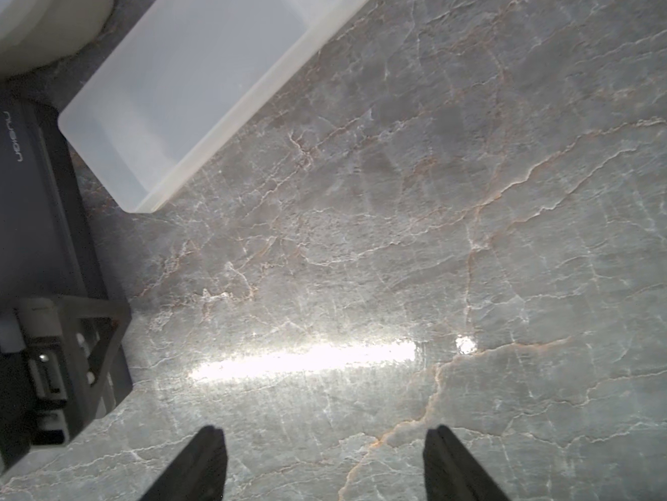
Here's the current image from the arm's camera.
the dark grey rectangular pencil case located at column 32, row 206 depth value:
0.197 m
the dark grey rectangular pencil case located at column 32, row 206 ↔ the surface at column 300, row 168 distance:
0.163 m
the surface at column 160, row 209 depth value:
0.219 m
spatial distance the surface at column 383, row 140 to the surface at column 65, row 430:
0.217 m
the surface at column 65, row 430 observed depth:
0.156 m
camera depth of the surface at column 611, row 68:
0.190 m
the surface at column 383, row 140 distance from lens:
0.203 m
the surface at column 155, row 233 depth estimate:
0.221 m
